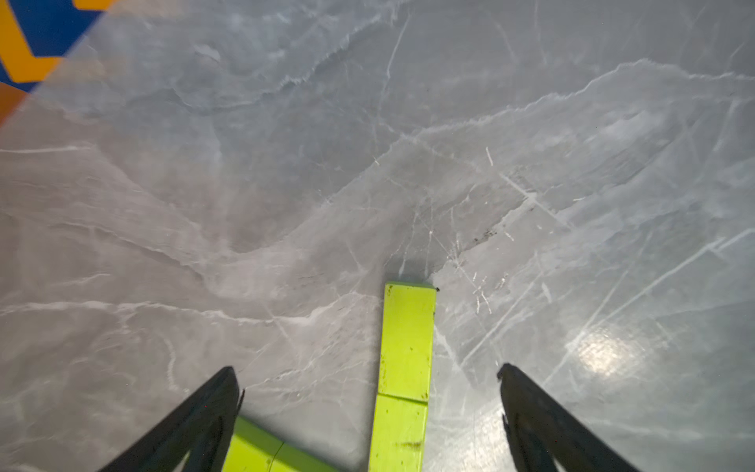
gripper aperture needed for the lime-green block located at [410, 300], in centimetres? 3.0 centimetres
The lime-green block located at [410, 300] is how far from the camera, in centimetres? 15.8 centimetres
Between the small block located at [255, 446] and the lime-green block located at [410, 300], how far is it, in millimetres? 133 millimetres
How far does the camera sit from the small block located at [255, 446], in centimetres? 16.9 centimetres
